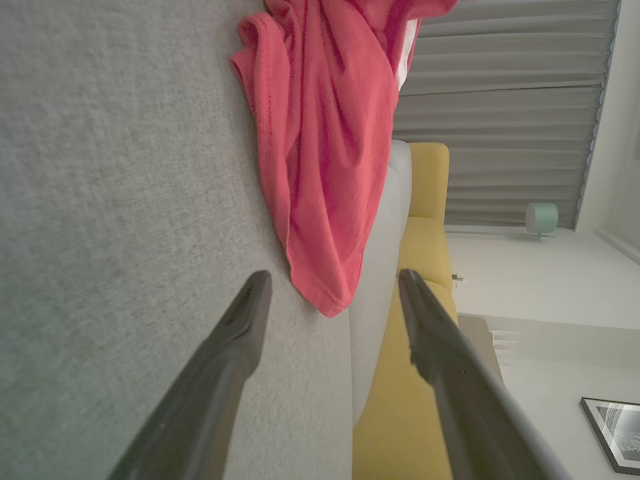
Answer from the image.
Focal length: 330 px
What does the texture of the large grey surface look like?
It has a finely speckled, woven fabric look.
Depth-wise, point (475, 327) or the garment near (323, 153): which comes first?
garment near (323, 153)
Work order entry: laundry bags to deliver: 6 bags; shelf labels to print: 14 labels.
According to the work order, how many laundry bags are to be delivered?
The work order lists 6 bags to deliver.
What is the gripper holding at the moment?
Nothing; its fingers are open.
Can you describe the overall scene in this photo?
The camera looks across a grey fabric surface, with a crumpled piece of reddish-pink cloth lying on it and two dark gripper fingers in the foreground. The view appears turned sideways, with yellow upholstered furniture, grey curtains, white walls and a framed picture in the background.
